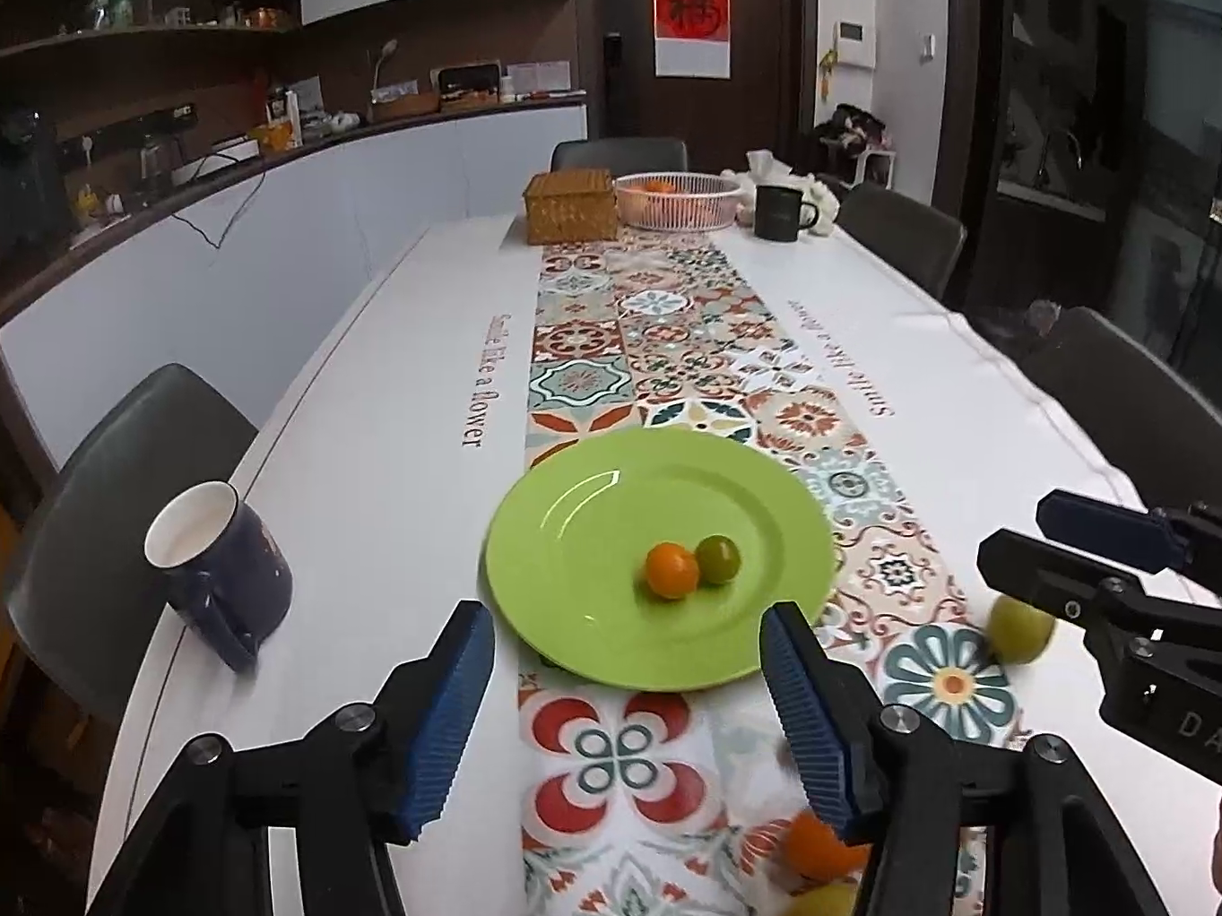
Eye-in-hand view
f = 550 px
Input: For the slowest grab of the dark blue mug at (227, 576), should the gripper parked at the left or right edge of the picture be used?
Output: right
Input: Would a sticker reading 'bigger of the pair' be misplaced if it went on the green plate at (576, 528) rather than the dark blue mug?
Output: no
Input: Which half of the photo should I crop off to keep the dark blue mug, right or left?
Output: right
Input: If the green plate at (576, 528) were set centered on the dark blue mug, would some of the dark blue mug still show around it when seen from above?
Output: no
